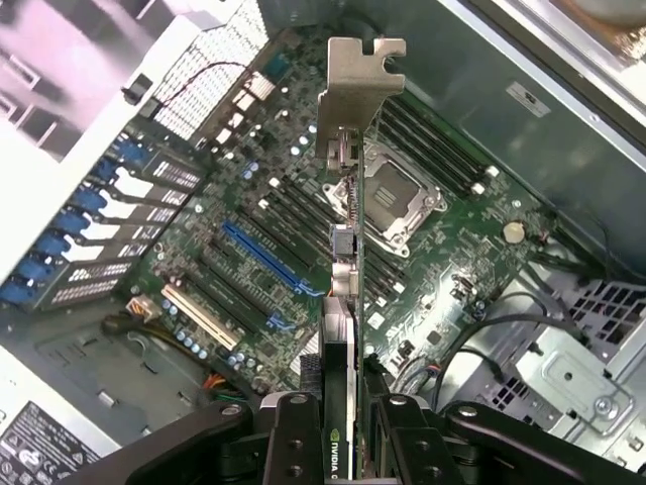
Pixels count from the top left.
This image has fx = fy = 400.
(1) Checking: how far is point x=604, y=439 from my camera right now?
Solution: around 292 mm
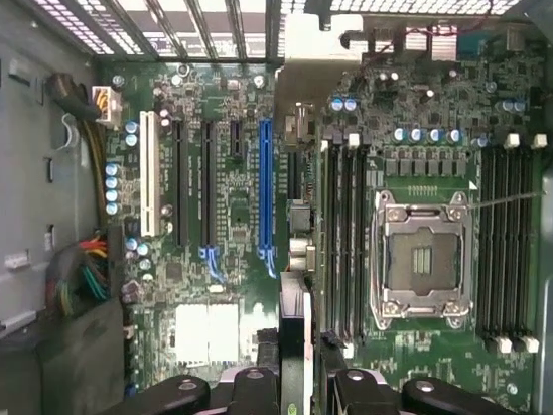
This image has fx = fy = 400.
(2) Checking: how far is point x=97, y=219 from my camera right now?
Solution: around 286 mm
